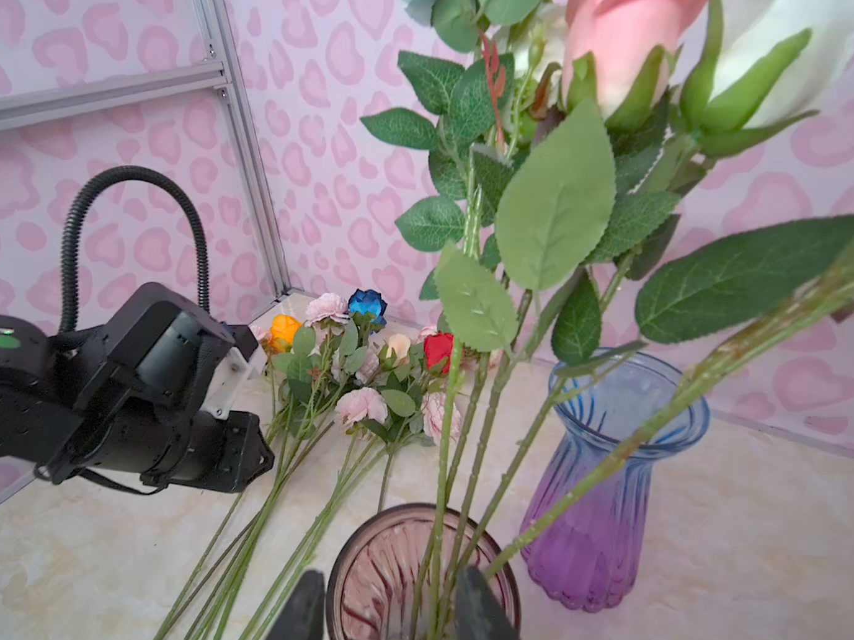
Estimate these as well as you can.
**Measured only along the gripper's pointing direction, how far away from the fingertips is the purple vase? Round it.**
18 centimeters.

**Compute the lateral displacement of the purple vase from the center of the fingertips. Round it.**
17 centimeters right.

